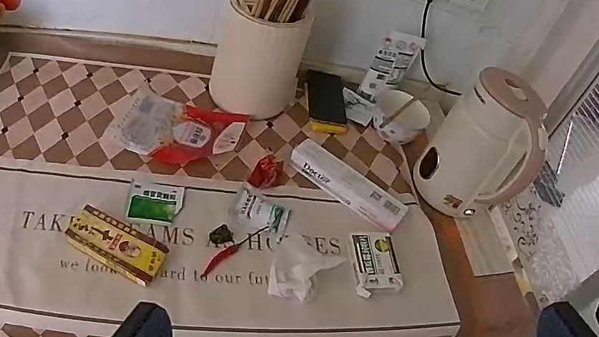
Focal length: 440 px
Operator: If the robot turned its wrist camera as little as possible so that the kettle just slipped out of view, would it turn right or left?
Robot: left
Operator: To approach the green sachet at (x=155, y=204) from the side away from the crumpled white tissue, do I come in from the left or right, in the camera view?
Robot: left
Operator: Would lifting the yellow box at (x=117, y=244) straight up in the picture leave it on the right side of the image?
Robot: no
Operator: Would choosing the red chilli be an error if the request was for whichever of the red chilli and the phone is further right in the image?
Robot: yes
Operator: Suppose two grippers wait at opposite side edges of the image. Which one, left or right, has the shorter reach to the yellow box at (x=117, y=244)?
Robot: left
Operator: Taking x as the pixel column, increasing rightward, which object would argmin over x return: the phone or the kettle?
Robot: the phone
